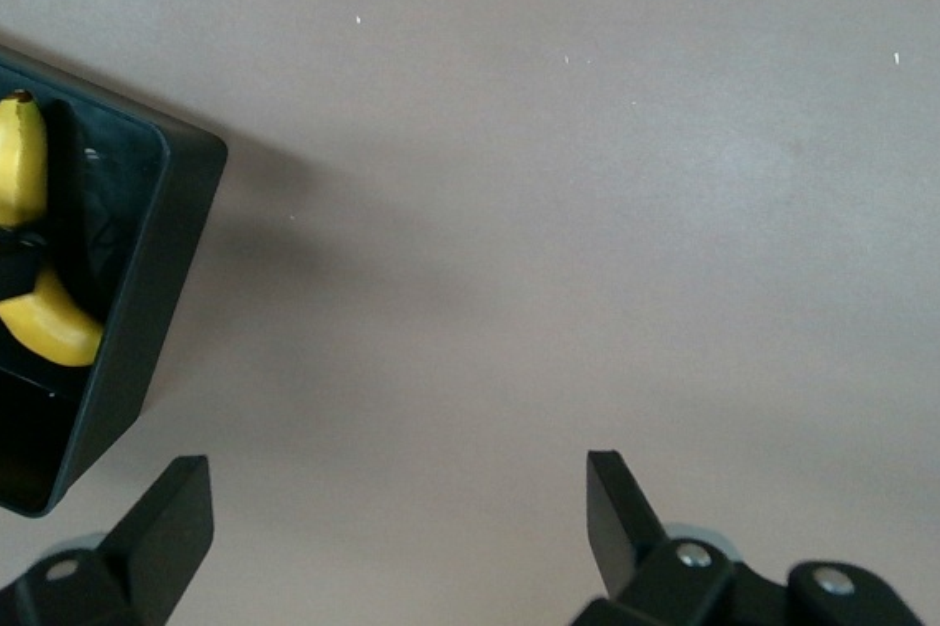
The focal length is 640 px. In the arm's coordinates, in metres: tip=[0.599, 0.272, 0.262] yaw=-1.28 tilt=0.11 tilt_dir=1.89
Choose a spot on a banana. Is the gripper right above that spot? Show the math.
Banana: pixel (43, 319)
Where the gripper would land: (466, 275)
Offset right in the picture ≈ -0.273 m
Offset up in the picture ≈ -0.024 m
Picture right, in the arm's axes = (cos(yaw), sin(yaw)) = (cos(-1.28), sin(-1.28)) = (0.287, -0.958)
Picture up, in the arm's axes = (-sin(yaw), cos(yaw)) = (0.958, 0.287)
Move = offset right × picture right + offset up × picture up = -0.273 × (0.287, -0.958) + (-0.024) × (0.958, 0.287) = (-0.101, 0.255) m
Goal = tip + move = (0.599, 0.272) + (-0.101, 0.255) = (0.498, 0.527) m
Distance to move = √((-0.101)² + 0.255²) = 0.274 m
Lined up (within 0.02 m)? 0.274 ≥ 0.02, so no
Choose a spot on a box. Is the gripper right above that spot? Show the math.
Box: pixel (10, 423)
Where the gripper would land: (466, 275)
Offset right in the picture ≈ -0.302 m
Offset up in the picture ≈ -0.094 m
Picture right, in the arm's axes = (cos(yaw), sin(yaw)) = (cos(-1.28), sin(-1.28)) = (0.287, -0.958)
Picture up, in the arm's axes = (-sin(yaw), cos(yaw)) = (0.958, 0.287)
Move = offset right × picture right + offset up × picture up = -0.302 × (0.287, -0.958) + (-0.094) × (0.958, 0.287) = (-0.177, 0.262) m
Goal = tip + move = (0.599, 0.272) + (-0.177, 0.262) = (0.422, 0.534) m
Distance to move = √((-0.177)² + 0.262²) = 0.316 m
Lined up (within 0.02 m)? 0.316 ≥ 0.02, so no
